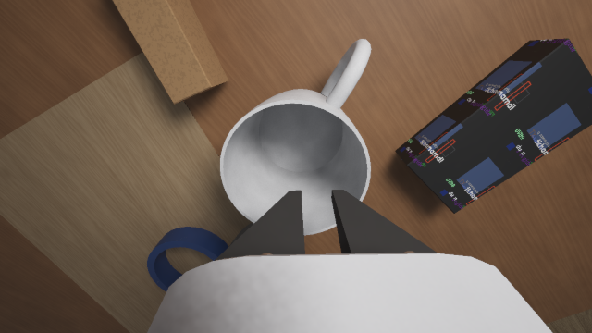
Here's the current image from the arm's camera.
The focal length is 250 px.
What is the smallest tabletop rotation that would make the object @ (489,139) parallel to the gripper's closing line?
46 degrees
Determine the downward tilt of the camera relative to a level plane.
65 degrees
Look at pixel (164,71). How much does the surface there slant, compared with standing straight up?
90 degrees
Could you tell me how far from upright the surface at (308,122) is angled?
90 degrees
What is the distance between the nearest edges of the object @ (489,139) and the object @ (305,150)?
4.6 cm
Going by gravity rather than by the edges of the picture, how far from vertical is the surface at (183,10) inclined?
0 degrees
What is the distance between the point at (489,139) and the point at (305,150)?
14.4 cm
